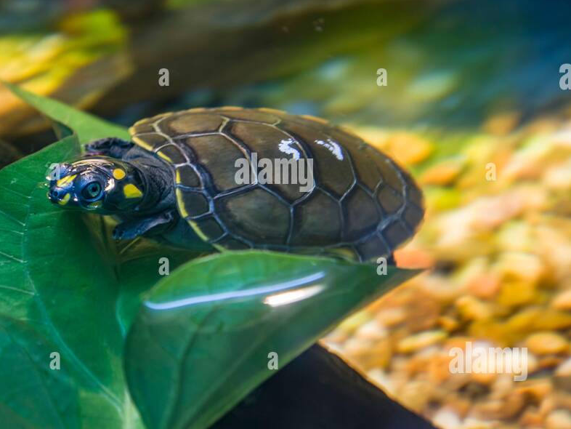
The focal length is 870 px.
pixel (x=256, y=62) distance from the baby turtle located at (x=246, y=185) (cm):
6.9
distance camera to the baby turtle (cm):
14.1
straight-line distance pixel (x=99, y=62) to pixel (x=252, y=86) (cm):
3.5
